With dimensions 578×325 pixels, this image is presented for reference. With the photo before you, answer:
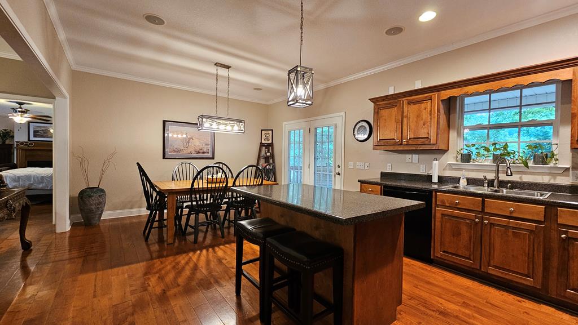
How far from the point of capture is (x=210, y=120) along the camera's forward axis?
395 cm

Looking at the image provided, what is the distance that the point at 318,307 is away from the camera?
1871 mm

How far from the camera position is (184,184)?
3721mm

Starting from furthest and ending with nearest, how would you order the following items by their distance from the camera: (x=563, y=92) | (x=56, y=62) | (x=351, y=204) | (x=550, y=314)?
(x=56, y=62) > (x=563, y=92) > (x=550, y=314) > (x=351, y=204)

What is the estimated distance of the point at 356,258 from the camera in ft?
4.96

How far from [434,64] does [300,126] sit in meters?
2.78

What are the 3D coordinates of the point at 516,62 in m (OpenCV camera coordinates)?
(2.40, -1.06, 2.67)

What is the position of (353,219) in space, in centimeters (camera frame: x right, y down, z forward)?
(33, 29, 128)

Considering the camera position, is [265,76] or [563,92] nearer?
[563,92]

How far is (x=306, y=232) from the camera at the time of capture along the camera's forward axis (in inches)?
76.2

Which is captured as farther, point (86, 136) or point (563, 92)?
point (86, 136)

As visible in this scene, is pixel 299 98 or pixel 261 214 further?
pixel 261 214

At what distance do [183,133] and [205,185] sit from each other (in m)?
2.12

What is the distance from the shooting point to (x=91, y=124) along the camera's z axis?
14.2ft

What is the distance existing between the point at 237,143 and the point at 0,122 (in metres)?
8.02

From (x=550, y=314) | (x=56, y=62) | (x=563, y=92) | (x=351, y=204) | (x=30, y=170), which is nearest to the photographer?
(x=351, y=204)

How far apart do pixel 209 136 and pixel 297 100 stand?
3900 mm

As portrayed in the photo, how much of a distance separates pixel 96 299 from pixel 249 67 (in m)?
3.47

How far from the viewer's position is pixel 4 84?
11.1 ft

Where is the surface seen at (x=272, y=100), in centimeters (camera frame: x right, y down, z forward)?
(-40, -154, 630)

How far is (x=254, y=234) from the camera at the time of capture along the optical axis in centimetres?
188

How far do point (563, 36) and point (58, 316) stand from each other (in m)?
4.91

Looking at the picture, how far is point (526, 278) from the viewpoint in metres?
2.18
